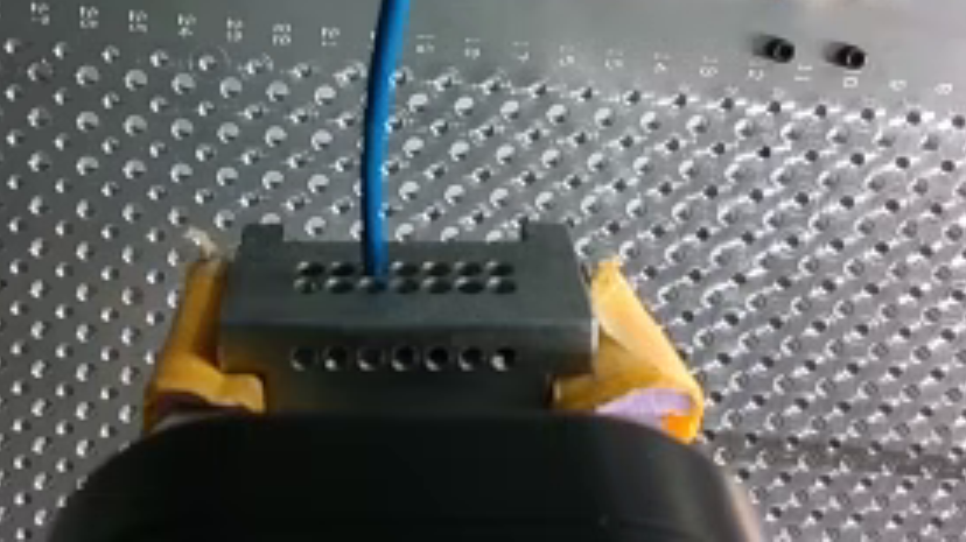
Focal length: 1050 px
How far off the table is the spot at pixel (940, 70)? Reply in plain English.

Relative to the table, the height of the spot at pixel (940, 70) is 0.0 cm.

